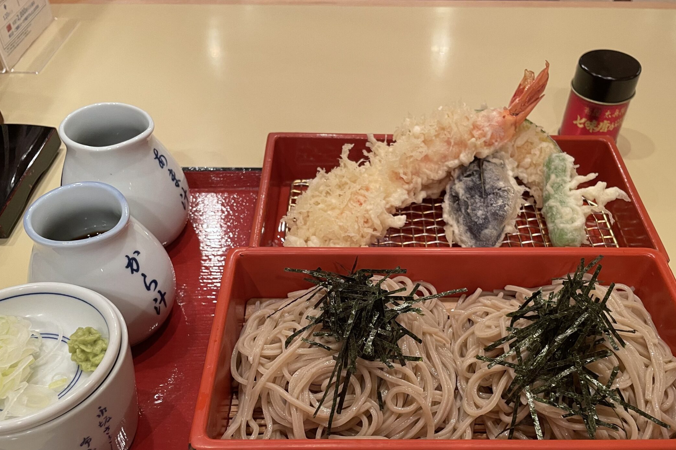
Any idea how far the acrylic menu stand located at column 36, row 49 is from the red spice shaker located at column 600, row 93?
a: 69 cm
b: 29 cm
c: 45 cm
c

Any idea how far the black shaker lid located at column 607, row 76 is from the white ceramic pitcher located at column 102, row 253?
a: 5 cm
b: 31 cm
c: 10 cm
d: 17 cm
b

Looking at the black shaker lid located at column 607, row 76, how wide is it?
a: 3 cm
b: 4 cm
b

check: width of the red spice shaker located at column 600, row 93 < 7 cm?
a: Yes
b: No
a

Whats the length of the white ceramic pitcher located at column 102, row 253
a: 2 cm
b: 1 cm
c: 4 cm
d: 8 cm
d

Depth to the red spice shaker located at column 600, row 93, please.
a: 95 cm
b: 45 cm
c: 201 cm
b

